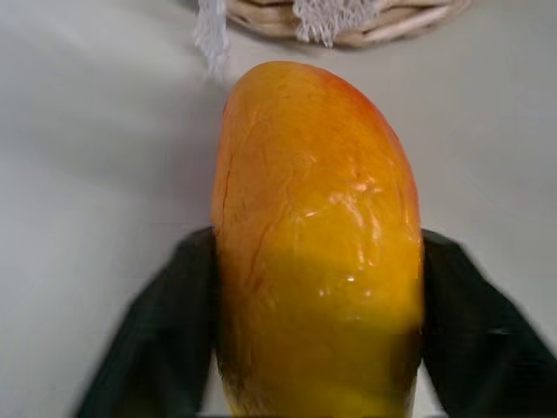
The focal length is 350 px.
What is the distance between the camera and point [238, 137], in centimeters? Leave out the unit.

7.8

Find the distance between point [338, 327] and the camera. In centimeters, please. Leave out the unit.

6.2

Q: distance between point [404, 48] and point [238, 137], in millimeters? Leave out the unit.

103

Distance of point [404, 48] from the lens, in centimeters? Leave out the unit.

14.2

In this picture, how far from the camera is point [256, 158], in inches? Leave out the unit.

2.8

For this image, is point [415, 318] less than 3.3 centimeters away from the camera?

No

